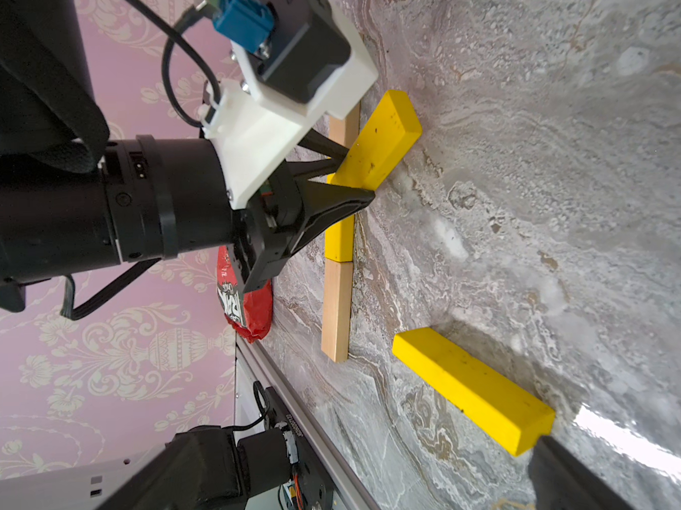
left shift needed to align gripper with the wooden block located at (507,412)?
no

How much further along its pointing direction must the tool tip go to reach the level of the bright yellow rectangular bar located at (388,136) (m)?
0.157 metres

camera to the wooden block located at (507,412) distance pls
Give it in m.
0.159 metres

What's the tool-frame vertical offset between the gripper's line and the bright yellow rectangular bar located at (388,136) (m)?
0.059 metres up

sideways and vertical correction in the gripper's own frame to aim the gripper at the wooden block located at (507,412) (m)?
0.068 metres right, 0.042 metres down

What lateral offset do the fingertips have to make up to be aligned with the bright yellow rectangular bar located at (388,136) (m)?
0.016 metres right

